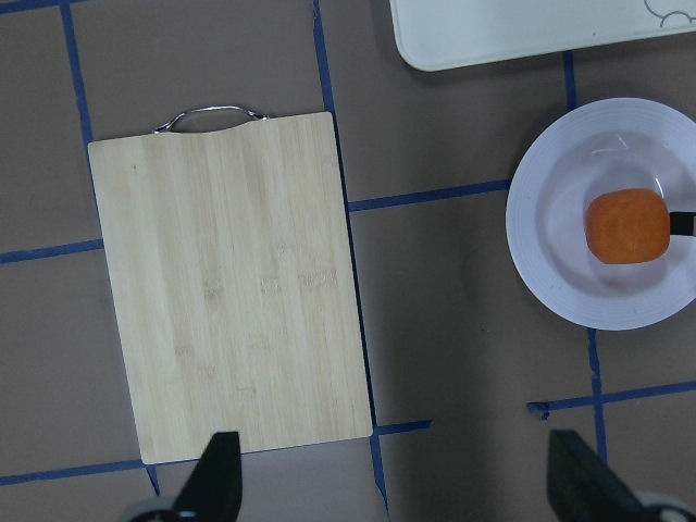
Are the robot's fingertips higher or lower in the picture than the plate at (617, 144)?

lower

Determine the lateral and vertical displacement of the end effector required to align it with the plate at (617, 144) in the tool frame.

0.244 meters right, 0.135 meters up

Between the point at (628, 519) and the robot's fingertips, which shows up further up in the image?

the robot's fingertips

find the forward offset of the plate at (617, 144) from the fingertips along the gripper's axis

0.349 meters

